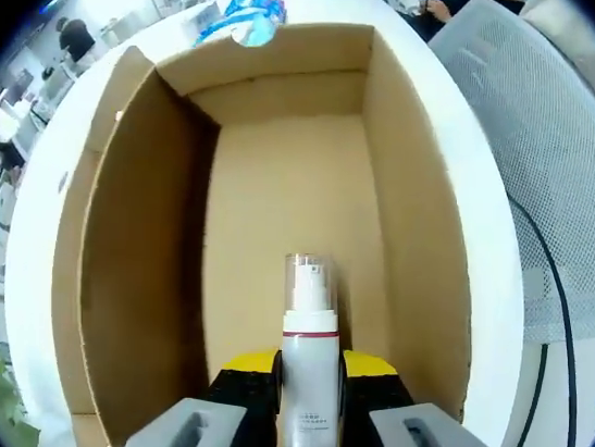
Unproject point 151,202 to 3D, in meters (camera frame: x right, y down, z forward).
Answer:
(-0.093, -0.015, 0.126)

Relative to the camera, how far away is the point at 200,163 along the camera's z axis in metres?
0.178

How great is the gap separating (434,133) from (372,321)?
114 millimetres

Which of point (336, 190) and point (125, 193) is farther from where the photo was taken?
point (336, 190)

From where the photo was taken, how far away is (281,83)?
145mm

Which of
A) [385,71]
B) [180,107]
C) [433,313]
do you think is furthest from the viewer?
[180,107]

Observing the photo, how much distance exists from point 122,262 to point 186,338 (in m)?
0.073

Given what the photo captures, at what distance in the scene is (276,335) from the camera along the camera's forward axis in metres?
0.135

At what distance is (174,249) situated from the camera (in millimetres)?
144

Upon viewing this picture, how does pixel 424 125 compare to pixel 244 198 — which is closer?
pixel 424 125

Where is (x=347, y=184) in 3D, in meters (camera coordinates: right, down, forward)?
(0.036, -0.029, 0.162)

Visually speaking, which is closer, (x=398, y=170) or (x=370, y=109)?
(x=398, y=170)

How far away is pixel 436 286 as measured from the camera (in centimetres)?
7.2

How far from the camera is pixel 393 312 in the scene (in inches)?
4.84

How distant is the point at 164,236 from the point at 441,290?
15.7 centimetres

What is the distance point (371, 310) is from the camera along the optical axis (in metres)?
0.133

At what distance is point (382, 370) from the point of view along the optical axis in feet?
0.248

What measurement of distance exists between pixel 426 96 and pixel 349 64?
0.127 m

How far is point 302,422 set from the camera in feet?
0.248

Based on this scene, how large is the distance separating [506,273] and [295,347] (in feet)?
0.600

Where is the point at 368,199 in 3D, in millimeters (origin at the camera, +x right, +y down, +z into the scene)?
(50, -18, 158)

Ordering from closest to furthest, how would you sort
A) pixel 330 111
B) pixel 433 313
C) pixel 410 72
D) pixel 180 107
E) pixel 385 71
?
pixel 433 313 → pixel 385 71 → pixel 180 107 → pixel 330 111 → pixel 410 72

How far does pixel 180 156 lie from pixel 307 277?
13.1cm
